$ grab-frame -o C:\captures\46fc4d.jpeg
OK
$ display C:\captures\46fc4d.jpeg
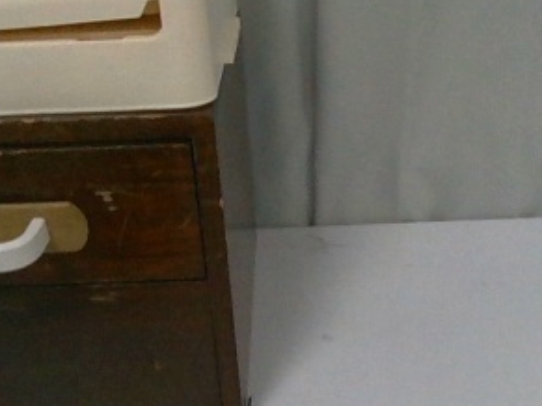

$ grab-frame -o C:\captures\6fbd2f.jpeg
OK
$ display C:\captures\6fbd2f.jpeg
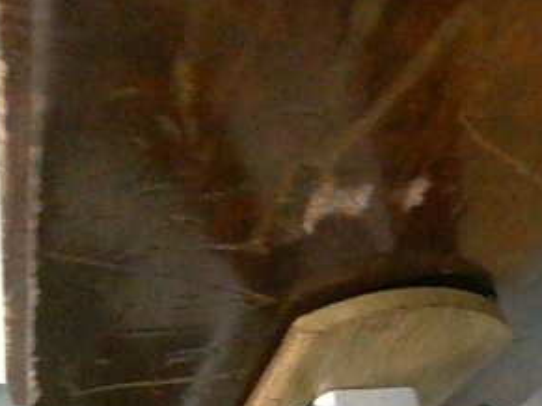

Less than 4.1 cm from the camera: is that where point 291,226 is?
No
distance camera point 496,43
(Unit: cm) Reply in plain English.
Approximately 6.1 cm.
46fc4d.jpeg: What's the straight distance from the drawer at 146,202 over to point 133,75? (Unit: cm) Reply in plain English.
The distance is about 6.5 cm.
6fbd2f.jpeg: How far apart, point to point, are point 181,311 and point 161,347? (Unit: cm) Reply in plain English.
Around 0.8 cm.
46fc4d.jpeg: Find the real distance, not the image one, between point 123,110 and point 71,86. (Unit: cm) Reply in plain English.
About 2.6 cm apart.
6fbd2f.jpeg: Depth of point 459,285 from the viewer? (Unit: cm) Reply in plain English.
About 8.6 cm from the camera.
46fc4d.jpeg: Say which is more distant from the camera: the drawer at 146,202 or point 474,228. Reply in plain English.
Point 474,228 lies farther out.
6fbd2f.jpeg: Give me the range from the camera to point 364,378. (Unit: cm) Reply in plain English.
Looks like 9.0 cm.
